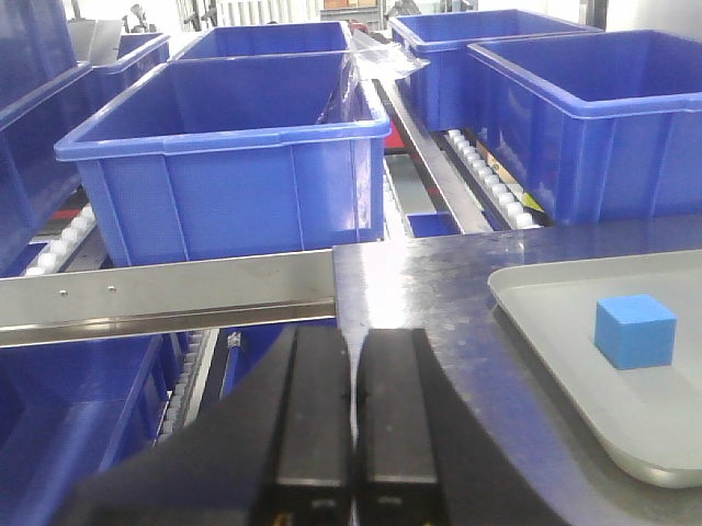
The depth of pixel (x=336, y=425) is 0.087 m.
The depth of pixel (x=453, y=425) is 0.085 m.
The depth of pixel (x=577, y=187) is 0.630 m.
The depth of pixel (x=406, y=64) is 0.806 m.
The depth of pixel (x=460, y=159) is 0.985 m.
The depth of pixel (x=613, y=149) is 0.602 m.
